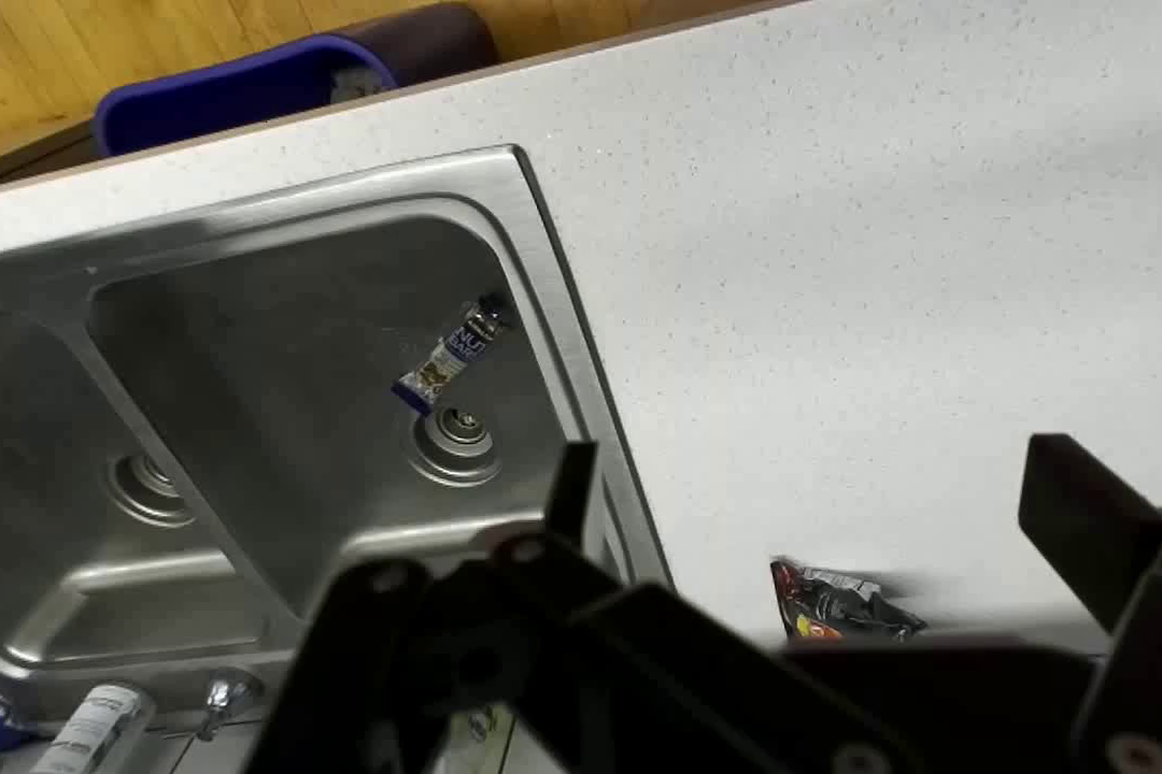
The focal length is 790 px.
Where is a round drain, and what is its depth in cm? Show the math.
Pixel: (143, 492)
Opposite edges: (115, 461), (177, 527)
Apparent size = √((177 − 115)² + (527 − 461)²) = 91 px
Physical size ≈ 10.1 cm
Distance from the camera = focal length × physical size / apparent size = 790 × 10.1 / 91 = 87.7 cm
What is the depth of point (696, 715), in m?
0.079
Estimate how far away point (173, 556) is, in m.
0.953
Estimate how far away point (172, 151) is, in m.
0.542
